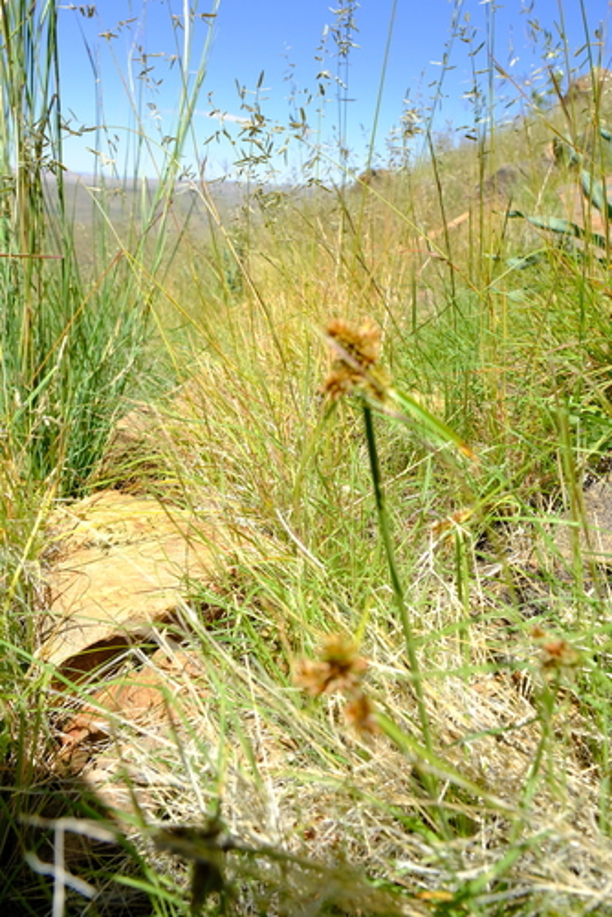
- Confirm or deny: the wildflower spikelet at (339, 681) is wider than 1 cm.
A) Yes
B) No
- A
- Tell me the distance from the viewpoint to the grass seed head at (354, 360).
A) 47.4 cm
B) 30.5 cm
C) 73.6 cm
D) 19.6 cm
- B
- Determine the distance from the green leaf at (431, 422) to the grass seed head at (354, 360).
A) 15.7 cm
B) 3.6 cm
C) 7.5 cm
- B
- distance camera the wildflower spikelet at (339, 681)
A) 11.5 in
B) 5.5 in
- A
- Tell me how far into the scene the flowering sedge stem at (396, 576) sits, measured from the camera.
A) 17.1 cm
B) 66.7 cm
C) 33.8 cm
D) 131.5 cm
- C
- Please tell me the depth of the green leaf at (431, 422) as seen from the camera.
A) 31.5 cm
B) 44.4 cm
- A
